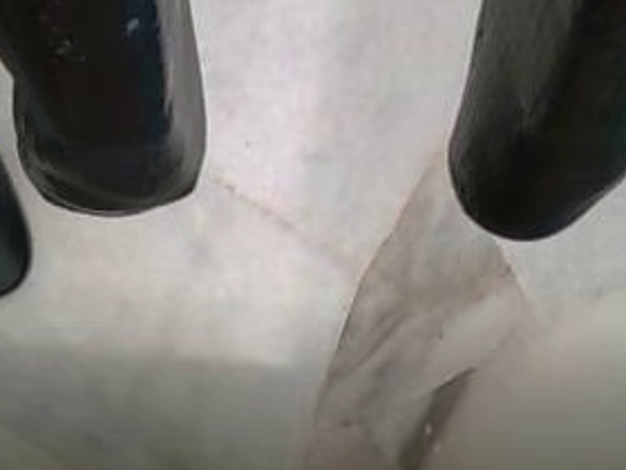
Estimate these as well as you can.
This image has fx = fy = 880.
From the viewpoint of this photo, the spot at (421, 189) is 688 millimeters away.
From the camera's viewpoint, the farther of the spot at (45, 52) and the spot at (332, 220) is the spot at (332, 220).
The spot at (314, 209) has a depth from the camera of 663 millimeters.
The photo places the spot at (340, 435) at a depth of 672 millimeters.
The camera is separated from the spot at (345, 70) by 668 millimeters.
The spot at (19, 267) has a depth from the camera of 595 millimeters.
